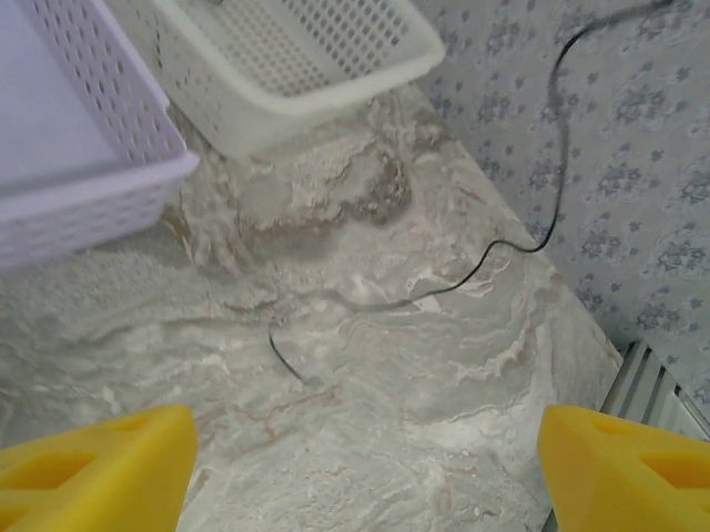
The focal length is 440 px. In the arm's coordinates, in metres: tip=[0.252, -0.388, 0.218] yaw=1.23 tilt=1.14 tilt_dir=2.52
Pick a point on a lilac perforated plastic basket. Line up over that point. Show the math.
Lilac perforated plastic basket: pixel (94, 155)
Going straight down, the gripper lands at: (179, 512)
Gap right in the picture ≈ -0.109 m
Gap up in the picture ≈ 0.206 m
Picture right, in the arm's axes = (cos(yaw), sin(yaw)) = (cos(1.23), sin(1.23)) = (0.334, 0.942)
Picture up, in the arm's axes = (-sin(yaw), cos(yaw)) = (-0.942, 0.334)
Move = gap right · picture right + gap up · picture up = -0.109 · (0.334, 0.942) + 0.206 · (-0.942, 0.334) = (-0.230, -0.034) m
New position = tip + move = (0.252, -0.388) + (-0.230, -0.034) = (0.022, -0.422) m
Length of the move = √((-0.230)² + (-0.034)²) = 0.232 m
Lined up before the move (within 0.02 m)? 0.232 ≥ 0.02, so no
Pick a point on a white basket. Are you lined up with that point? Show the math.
White basket: pixel (257, 71)
Going straight down, the gripper lands at: (179, 512)
Gap right in the picture ≈ -0.021 m, ignoring height (the point only appears right of the landing spot because of the viewpoint)
Gap up in the picture ≈ 0.367 m
Picture right, in the arm's axes = (cos(yaw), sin(yaw)) = (cos(1.23), sin(1.23)) = (0.334, 0.942)
Picture up, in the arm's axes = (-sin(yaw), cos(yaw)) = (-0.942, 0.334)
Move = gap right · picture right + gap up · picture up = -0.021 · (0.334, 0.942) + 0.367 · (-0.942, 0.334) = (-0.353, 0.103) m
New position = tip + move = (0.252, -0.388) + (-0.353, 0.103) = (-0.101, -0.285) m
Length of the move = √((-0.353)² + 0.103²) = 0.368 m
Lined up (within 0.02 m)? 0.368 ≥ 0.02, so no
